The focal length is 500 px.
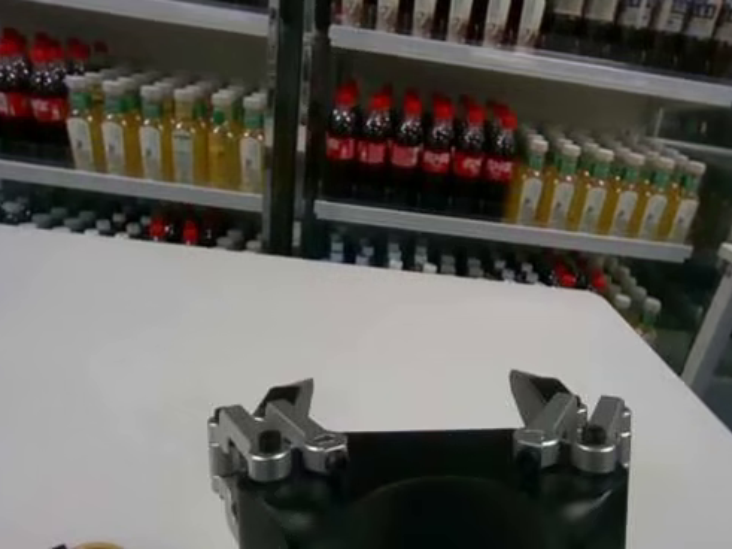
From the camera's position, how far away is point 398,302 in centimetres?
55.5

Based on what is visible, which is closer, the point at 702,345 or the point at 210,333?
the point at 210,333

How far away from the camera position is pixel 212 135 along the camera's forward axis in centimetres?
109.8

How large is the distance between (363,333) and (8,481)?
0.285 metres

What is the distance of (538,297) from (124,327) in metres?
0.459

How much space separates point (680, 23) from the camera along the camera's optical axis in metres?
0.972

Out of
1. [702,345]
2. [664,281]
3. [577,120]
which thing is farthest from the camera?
[577,120]

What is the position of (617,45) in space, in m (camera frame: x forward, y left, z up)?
(1.005, -0.532, 0.483)

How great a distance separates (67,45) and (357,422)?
129.3 centimetres

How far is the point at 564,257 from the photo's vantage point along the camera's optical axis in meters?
1.286

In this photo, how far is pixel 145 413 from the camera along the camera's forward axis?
0.360 m

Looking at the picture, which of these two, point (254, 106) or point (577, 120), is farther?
point (577, 120)

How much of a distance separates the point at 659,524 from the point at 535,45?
971 millimetres

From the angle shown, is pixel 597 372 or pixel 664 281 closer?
pixel 597 372

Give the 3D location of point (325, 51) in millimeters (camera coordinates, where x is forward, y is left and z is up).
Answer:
(987, 78, 440)

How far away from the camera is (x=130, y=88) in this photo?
43.64 inches

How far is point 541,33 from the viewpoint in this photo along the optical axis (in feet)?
3.321

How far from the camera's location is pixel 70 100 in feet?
3.554

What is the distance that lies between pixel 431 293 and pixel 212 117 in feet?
2.445

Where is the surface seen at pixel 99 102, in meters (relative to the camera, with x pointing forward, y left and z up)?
(1.108, 0.572, 0.370)

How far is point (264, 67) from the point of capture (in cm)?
131.1

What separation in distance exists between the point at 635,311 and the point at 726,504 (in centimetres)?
95.8

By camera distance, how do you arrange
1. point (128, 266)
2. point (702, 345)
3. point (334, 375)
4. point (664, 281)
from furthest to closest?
point (664, 281) → point (702, 345) → point (128, 266) → point (334, 375)
